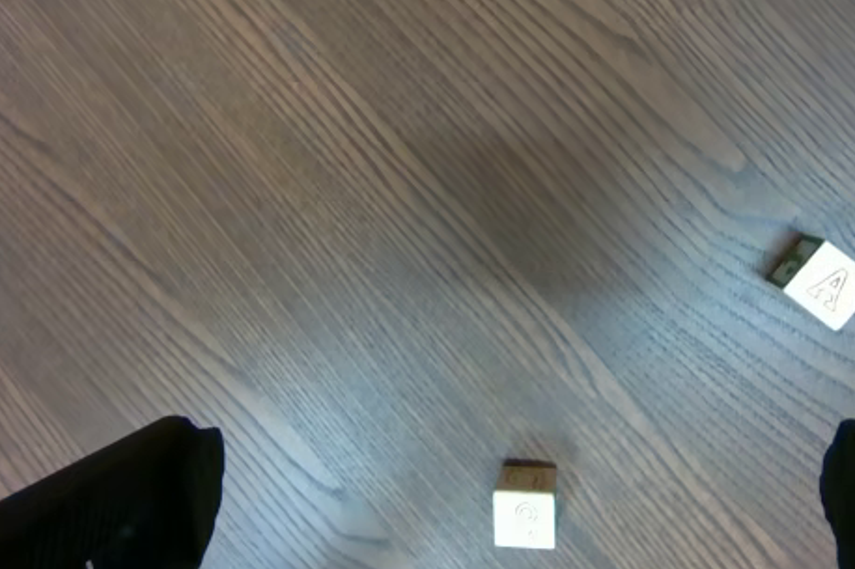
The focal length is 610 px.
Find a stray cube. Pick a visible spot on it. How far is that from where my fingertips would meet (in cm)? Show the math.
Where the fingertips would meet: pixel (493, 454), depth ~ 9.5 cm
Stray cube: pixel (523, 497), depth ~ 30.1 cm
Ahead = object depth - fingertip depth = 30.1 - 9.5 = 20.6 cm
Right of the fingertips ~ 1.3 cm
Down from the fingertips ~ 9.4 cm
Straight-line distance = sqrt(ahead**2 + right**2 + down**2) = sqrt(20.6**2 + 1.3**2 + 9.4**2) = 22.7 cm
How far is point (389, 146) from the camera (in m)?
0.324
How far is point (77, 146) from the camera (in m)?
0.353
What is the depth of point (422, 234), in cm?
32.5
